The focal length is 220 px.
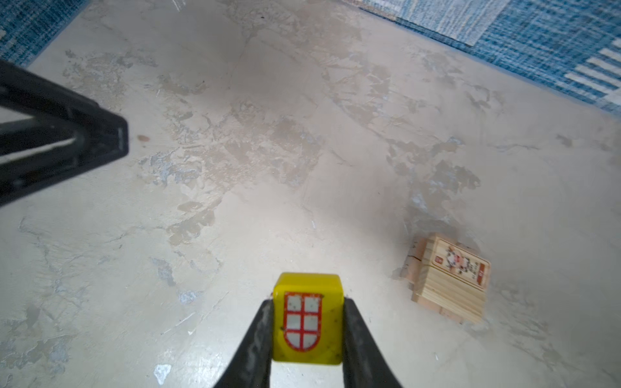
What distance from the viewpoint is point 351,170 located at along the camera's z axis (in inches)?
11.41

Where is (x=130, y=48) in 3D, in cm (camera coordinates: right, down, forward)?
(-26.2, -19.9, 32.6)

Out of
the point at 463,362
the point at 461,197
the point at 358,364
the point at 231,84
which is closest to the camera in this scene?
the point at 358,364

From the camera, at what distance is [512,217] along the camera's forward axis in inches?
11.10

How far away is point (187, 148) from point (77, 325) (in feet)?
0.705

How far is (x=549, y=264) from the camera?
0.269m

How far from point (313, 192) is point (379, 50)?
23.7 centimetres

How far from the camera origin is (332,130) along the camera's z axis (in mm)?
303

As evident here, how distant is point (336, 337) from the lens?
0.282 ft

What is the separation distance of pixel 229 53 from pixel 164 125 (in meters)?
0.138

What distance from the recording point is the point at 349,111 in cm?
31.1

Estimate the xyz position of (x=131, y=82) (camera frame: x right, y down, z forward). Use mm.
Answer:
(-248, -143, 311)

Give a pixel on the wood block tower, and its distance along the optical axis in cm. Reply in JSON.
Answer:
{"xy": [450, 278], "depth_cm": 21.8}

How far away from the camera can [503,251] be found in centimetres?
27.1

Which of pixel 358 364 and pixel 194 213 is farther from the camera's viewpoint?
pixel 194 213

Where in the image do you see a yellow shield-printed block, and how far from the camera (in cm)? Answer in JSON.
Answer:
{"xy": [308, 318], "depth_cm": 8.7}

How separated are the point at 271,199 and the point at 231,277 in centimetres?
9.7

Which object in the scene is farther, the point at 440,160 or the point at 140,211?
the point at 440,160

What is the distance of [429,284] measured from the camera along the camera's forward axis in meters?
0.217
